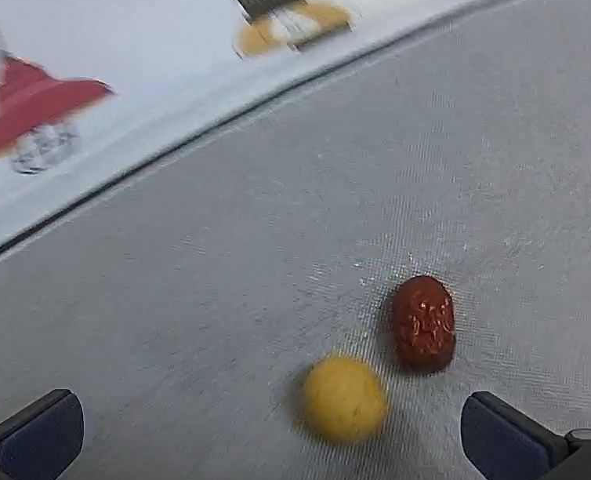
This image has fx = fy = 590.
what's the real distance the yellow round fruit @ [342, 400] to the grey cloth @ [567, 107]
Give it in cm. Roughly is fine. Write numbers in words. Seventeen centimetres.
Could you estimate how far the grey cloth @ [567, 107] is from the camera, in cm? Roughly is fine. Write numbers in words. Twenty-four centimetres.
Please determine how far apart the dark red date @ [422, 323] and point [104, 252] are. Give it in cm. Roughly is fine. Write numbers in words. Twelve centimetres.
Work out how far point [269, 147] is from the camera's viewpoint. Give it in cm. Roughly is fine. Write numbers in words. Twenty-four centimetres.
